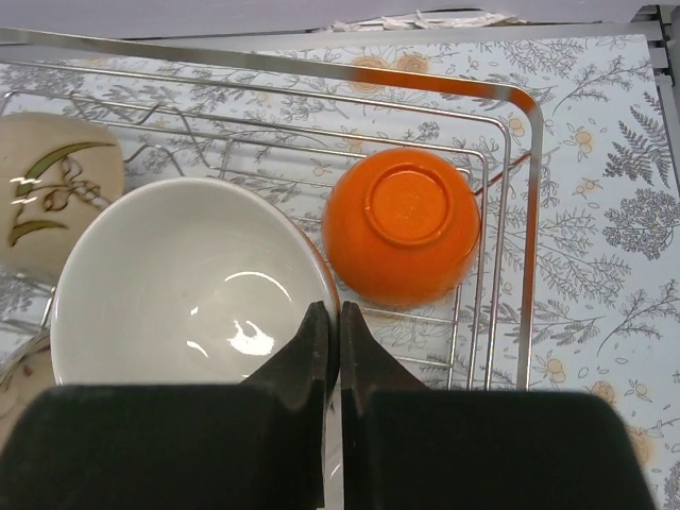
### What's the depth of the glossy white bowl located at <181, 281> in this frame? Measure in cm.
18.7

